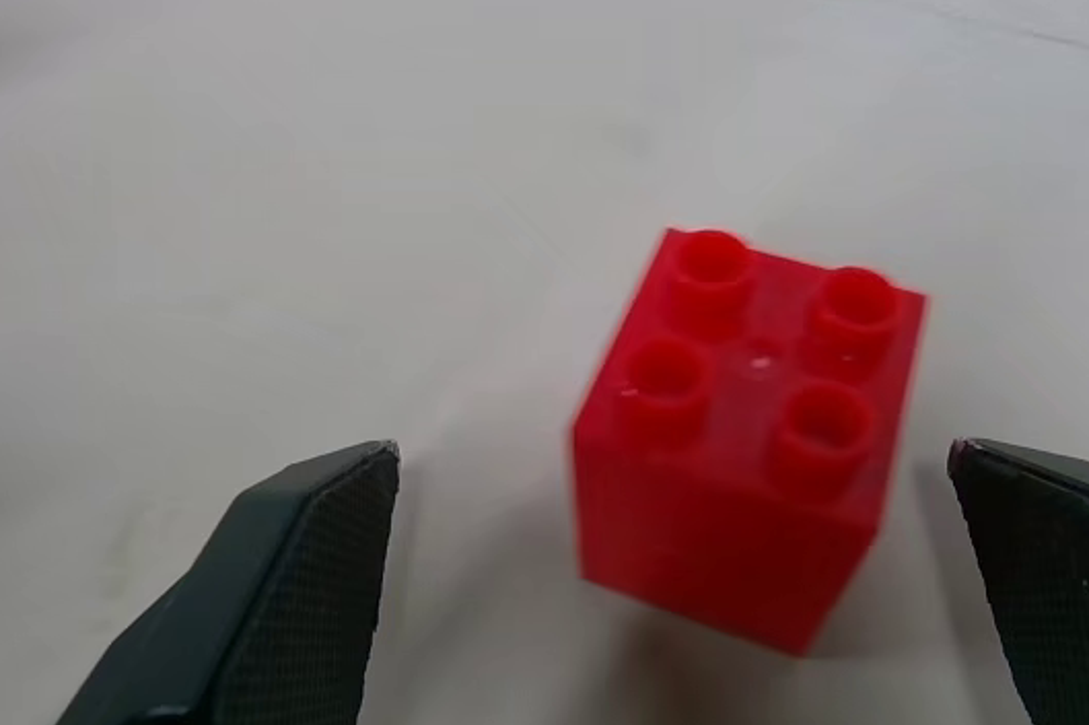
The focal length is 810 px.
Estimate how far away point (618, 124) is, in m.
0.163
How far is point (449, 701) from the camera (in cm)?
9.3
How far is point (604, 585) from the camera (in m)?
0.101
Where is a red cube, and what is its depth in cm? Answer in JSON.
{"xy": [735, 431], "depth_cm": 8.1}
